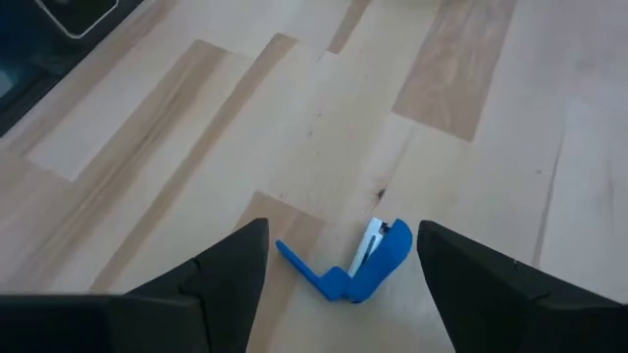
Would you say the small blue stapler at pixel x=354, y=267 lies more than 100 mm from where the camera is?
Yes
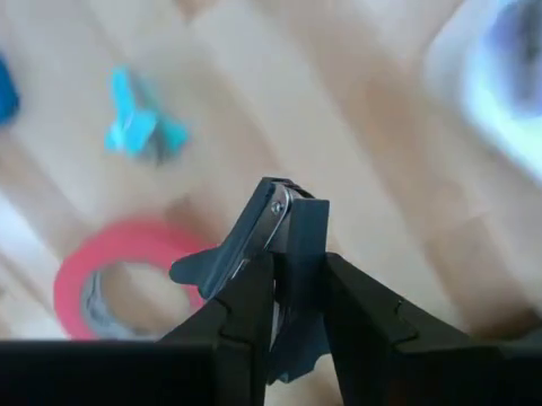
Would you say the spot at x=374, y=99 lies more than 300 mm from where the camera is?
No
